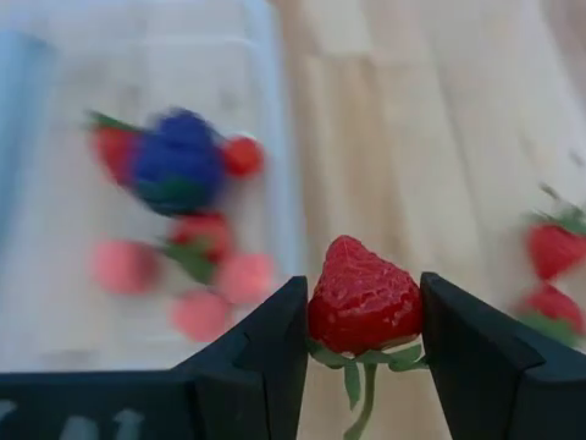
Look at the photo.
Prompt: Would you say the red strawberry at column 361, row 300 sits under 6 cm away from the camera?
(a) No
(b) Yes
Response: a

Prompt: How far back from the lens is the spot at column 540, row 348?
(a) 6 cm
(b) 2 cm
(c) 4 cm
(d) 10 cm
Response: a

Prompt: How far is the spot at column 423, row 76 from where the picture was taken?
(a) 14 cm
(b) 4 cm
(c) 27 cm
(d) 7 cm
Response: c

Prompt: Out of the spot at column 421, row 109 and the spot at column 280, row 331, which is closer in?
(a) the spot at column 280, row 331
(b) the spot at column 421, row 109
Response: a

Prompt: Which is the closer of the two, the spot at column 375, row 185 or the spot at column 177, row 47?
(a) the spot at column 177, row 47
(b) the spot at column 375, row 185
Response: b

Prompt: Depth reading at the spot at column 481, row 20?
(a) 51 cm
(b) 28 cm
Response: b

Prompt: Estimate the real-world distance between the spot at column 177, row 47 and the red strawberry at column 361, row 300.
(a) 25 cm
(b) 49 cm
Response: a

